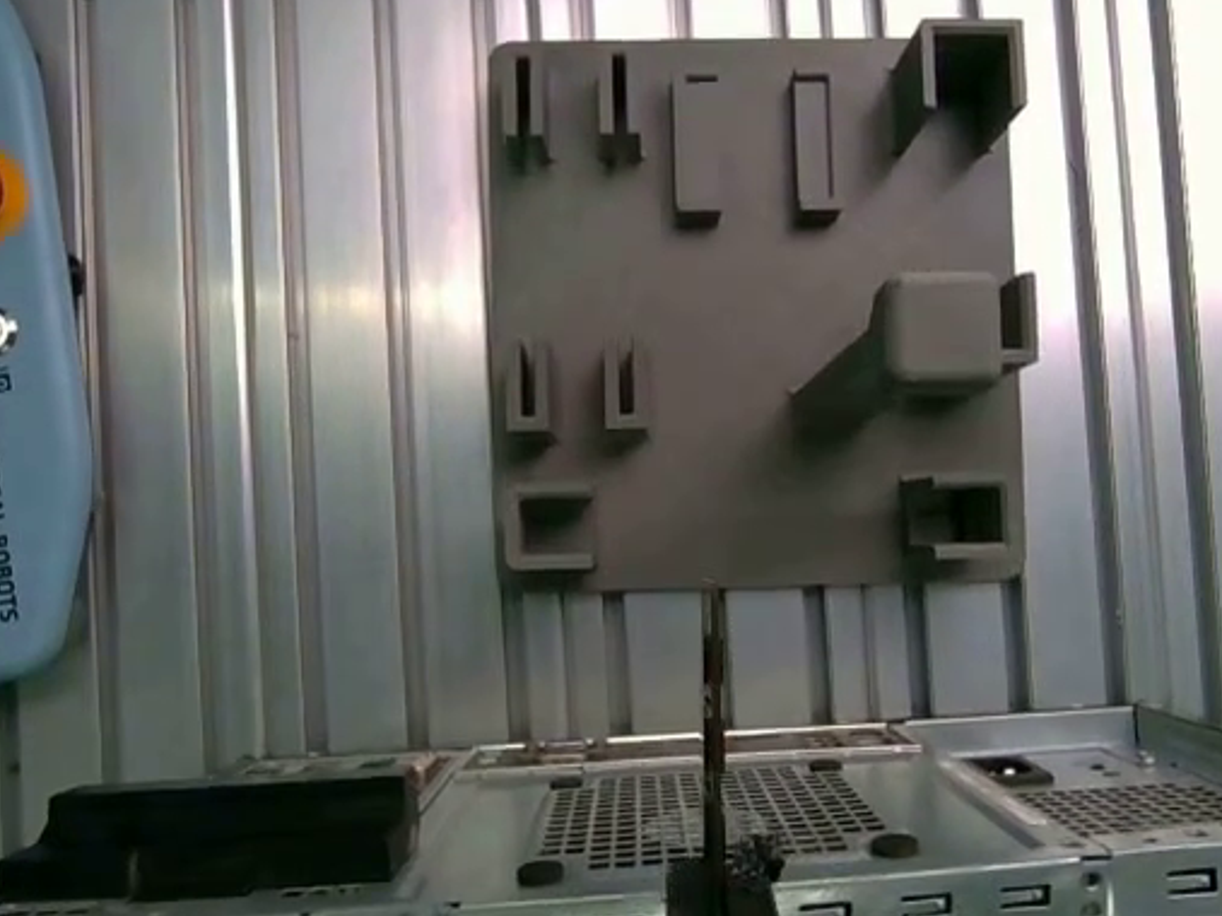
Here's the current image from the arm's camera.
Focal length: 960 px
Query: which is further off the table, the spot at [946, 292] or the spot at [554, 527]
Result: The spot at [946, 292].
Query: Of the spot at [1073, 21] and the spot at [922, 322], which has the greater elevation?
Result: The spot at [922, 322].
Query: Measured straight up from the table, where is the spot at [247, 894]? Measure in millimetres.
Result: Approx. 155 millimeters.
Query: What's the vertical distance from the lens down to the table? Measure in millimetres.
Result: Approx. 374 millimeters.
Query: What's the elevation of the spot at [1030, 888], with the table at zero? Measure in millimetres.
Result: Approx. 167 millimeters.
